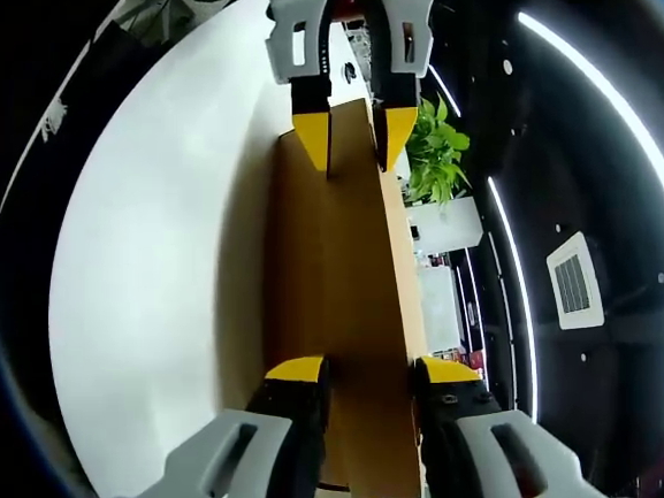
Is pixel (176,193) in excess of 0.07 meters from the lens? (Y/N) Y
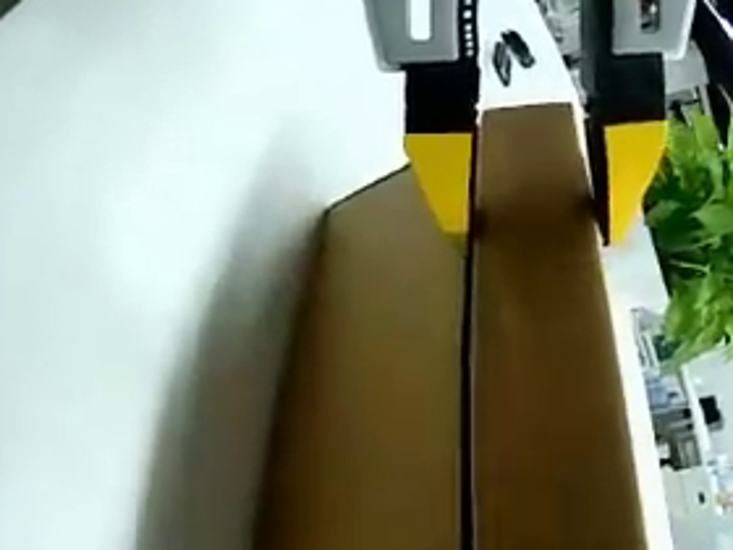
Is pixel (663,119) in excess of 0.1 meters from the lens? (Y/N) Y
